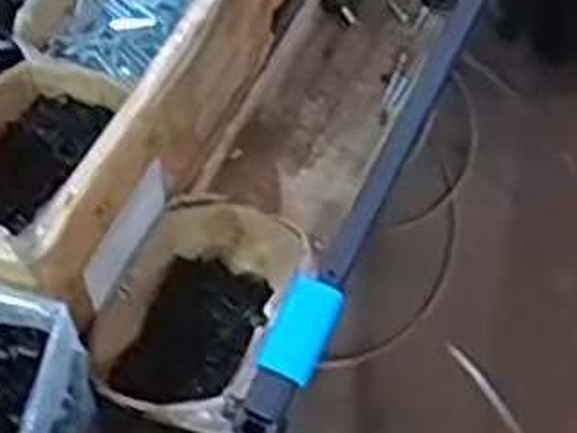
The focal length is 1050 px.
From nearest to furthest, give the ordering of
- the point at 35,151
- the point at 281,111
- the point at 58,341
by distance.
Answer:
the point at 58,341
the point at 35,151
the point at 281,111

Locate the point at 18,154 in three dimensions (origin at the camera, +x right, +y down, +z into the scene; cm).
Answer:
(-20.9, -4.8, 80.8)

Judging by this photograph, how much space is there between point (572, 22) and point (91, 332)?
1.265 m

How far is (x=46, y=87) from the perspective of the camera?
0.807 m

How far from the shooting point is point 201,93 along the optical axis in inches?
30.29

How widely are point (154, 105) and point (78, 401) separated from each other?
0.196 metres

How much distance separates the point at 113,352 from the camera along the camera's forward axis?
76.7 centimetres

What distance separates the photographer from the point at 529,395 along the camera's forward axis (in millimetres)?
1506

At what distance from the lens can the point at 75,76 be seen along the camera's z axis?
79.0 centimetres

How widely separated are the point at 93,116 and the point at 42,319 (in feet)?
0.739

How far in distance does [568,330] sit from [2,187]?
1.003m

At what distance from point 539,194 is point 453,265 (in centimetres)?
18.0

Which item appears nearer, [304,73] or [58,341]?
[58,341]

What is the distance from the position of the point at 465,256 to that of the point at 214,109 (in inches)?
33.19

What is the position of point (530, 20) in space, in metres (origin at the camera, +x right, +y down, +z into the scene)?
(0.390, -0.313, 1.783)

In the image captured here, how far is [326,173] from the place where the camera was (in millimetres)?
905

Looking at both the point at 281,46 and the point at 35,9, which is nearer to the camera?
the point at 35,9

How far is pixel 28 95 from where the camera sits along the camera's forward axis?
2.617 ft

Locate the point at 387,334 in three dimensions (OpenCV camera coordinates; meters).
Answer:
(0.141, 0.169, 1.506)

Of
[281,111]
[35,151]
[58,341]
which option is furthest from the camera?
[281,111]

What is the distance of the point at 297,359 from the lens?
524 millimetres

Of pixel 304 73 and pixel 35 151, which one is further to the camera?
pixel 304 73

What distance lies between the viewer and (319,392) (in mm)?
1440
